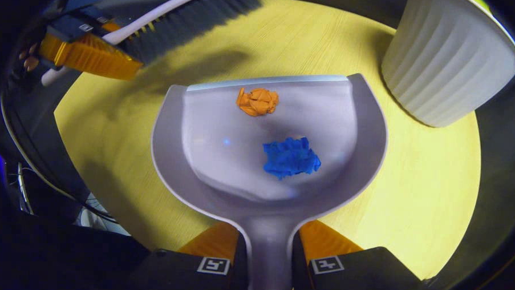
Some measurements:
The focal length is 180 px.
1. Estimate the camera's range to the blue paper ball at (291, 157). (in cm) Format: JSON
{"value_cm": 15.3}
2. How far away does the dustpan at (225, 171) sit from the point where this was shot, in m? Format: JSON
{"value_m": 0.162}
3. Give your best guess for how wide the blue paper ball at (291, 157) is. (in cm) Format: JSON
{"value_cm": 4.4}
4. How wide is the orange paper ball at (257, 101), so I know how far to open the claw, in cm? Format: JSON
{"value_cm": 4.0}
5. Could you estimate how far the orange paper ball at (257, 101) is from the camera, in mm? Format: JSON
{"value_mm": 170}
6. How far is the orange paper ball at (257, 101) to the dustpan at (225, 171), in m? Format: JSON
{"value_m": 0.080}
